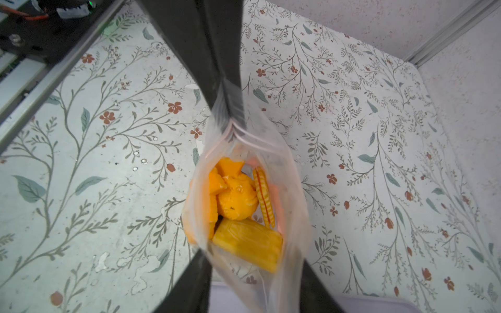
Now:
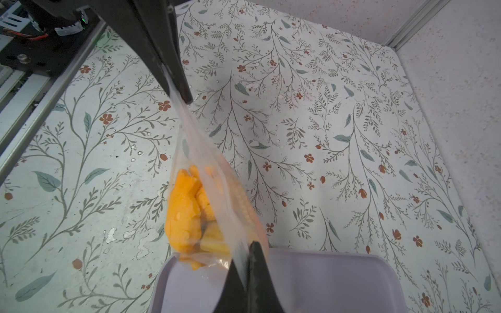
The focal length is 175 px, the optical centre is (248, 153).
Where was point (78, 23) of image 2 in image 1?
[84, 5]
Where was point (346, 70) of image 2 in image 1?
[369, 84]
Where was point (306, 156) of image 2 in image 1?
[329, 177]
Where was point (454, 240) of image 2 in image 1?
[486, 283]
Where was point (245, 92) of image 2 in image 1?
[264, 99]
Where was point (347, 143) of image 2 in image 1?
[372, 164]
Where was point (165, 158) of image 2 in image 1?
[172, 169]
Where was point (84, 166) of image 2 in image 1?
[76, 173]
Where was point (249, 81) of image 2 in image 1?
[269, 87]
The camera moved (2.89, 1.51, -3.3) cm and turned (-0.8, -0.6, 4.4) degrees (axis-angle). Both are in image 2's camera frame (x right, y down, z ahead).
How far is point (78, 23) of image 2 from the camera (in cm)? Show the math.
Match in image 1: (84, 5)
Lens distortion: small, but non-square pixels can throw off triangulation
Depth ≈ 27.6 cm
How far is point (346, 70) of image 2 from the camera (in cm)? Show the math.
Match in image 1: (369, 84)
Lens distortion: small, but non-square pixels can throw off triangulation
Depth ≈ 42.9 cm
